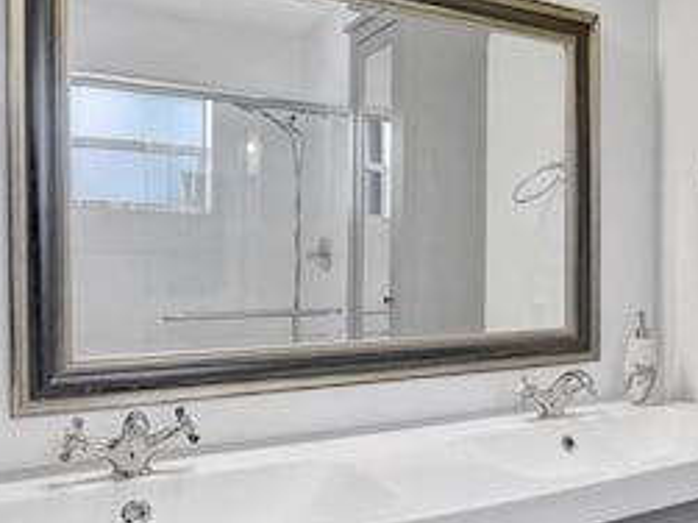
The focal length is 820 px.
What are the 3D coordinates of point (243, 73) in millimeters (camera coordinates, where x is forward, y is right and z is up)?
(1556, -173, 334)

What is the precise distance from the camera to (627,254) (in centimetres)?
187

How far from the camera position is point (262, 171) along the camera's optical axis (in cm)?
155

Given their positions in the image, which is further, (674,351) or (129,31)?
(674,351)

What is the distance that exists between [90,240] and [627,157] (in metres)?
1.16

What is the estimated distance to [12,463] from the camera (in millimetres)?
1397

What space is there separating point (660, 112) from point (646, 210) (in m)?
0.24

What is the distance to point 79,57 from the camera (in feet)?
4.75

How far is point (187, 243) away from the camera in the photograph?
1.50m

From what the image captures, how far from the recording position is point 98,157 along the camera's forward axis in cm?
145

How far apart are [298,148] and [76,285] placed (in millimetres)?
436

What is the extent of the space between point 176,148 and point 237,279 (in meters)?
0.24

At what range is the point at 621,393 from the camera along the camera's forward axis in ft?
6.06

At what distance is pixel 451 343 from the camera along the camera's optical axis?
67.3 inches

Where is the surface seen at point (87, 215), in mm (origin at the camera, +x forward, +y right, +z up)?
(1445, -397, 72)

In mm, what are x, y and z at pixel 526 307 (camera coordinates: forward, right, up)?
(1785, 397, -102)

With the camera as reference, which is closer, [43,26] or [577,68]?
[43,26]

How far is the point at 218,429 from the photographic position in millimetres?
1505

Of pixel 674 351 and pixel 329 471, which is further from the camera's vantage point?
pixel 674 351

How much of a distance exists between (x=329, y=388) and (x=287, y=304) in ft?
0.58

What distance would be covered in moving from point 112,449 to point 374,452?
412 mm
